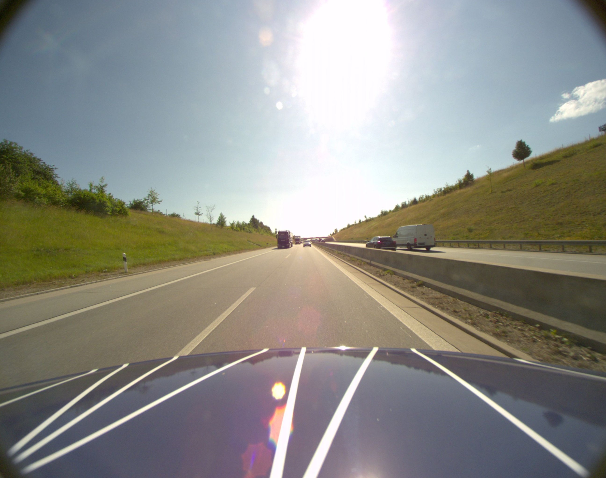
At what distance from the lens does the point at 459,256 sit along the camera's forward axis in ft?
46.9

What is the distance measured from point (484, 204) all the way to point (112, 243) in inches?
1902

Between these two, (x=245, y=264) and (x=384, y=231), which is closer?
(x=245, y=264)

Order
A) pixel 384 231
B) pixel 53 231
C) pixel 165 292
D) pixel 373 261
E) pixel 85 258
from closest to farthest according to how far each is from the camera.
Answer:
pixel 165 292 < pixel 373 261 < pixel 85 258 < pixel 53 231 < pixel 384 231

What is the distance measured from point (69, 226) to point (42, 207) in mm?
2916

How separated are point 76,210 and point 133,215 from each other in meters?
7.96

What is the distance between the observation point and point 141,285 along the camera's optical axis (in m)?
8.85

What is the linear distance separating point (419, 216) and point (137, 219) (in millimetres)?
54680

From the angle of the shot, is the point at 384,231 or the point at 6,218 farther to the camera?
the point at 384,231

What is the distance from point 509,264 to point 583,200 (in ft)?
62.6

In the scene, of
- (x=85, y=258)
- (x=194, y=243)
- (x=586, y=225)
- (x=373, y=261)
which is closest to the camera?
(x=373, y=261)

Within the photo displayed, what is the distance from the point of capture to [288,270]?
11.8m

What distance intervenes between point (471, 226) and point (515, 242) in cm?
1202

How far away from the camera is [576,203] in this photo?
64.5 feet

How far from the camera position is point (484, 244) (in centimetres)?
2183

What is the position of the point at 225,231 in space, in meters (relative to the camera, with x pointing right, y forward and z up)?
(-17.61, 47.37, 2.30)

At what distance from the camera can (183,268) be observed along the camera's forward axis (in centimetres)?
1516

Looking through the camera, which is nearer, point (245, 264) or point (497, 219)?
point (245, 264)

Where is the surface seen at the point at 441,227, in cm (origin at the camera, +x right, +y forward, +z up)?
(1087, 1681, 108)

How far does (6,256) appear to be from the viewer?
959 centimetres

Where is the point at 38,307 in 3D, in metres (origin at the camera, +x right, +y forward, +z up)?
(-7.61, 6.09, -1.91)

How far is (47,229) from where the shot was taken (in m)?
13.4

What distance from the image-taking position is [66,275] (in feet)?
32.6
